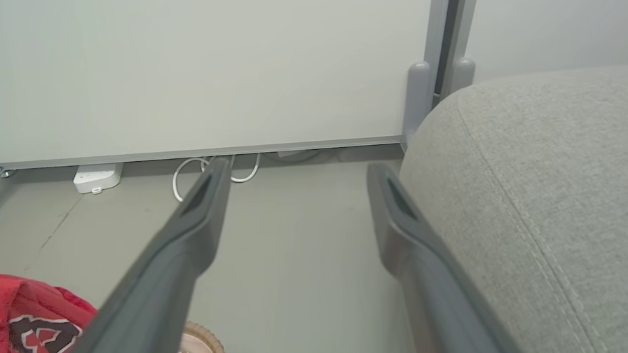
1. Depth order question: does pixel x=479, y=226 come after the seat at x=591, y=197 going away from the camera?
Yes.
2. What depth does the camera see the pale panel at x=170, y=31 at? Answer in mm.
Approx. 564 millimetres.
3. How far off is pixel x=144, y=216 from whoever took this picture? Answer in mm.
Approx. 704 millimetres.
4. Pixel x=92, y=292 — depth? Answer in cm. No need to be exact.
Approx. 58 centimetres.
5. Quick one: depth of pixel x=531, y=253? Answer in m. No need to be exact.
Approx. 0.20 metres.
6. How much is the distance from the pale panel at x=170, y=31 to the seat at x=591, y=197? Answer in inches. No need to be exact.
Approx. 24 inches.
